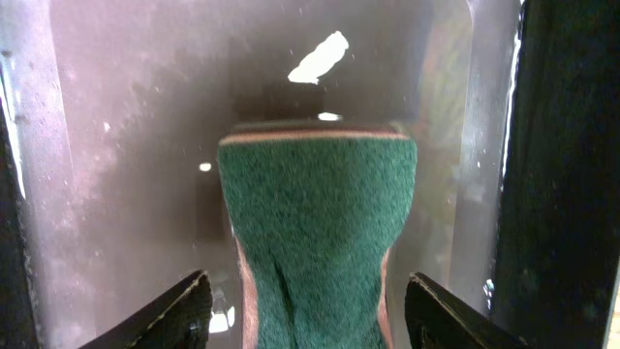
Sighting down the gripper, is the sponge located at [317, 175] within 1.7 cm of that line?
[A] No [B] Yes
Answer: [A]
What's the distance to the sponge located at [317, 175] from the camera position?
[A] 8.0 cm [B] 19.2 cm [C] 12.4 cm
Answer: [A]
